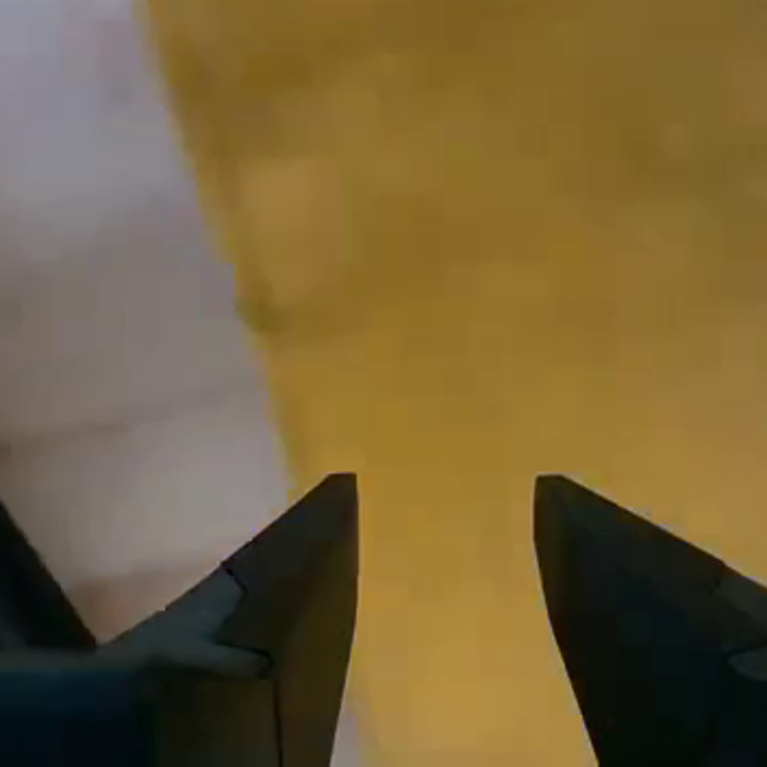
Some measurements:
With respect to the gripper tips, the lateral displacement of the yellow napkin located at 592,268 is 1.2 in to the right.
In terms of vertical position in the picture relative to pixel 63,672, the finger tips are further up.
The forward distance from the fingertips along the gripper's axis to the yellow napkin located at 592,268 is 1.6 in.
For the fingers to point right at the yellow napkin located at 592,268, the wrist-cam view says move up.
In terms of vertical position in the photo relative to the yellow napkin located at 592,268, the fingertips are further down.
